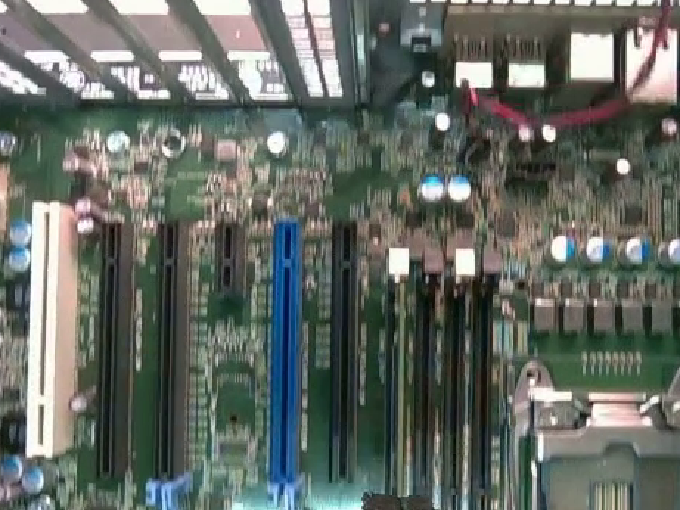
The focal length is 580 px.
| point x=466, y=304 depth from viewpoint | 204 mm |
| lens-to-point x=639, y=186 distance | 207 mm |
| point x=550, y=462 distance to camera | 196 mm |
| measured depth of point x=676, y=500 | 193 mm |
